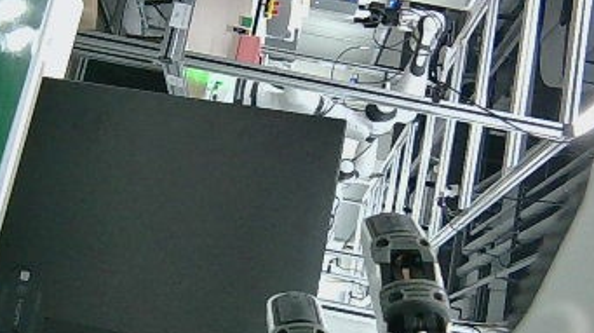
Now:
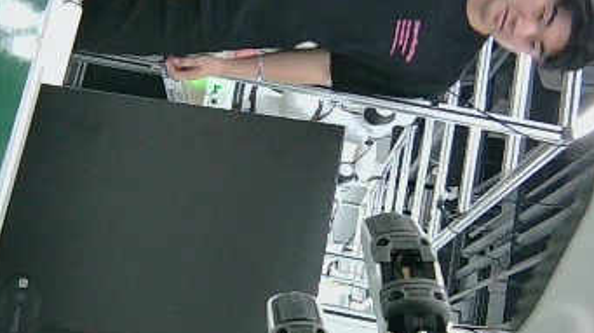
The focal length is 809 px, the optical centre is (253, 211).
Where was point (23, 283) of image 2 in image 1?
[24, 276]
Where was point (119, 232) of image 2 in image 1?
[120, 226]
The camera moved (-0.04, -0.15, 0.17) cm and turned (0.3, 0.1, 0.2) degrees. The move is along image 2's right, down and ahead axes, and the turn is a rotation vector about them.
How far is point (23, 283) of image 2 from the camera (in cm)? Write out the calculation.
Match in image 1: (24, 276)
Lens distortion: small
Without the rotation = (24, 276) rotated by (-0.3, -0.1, -0.2) degrees = (23, 281)
Parallax in y = 281 - 283 = -2 px, too small to triangulate
Estimated depth: about 68.8 cm
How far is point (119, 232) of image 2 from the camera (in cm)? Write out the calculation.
Match in image 1: (120, 226)
Lens distortion: small
Without the rotation = (120, 226) rotated by (-0.3, -0.1, -0.2) degrees = (119, 231)
Parallax in y = 231 - 232 = -1 px, too small to triangulate
Estimated depth: about 68.4 cm
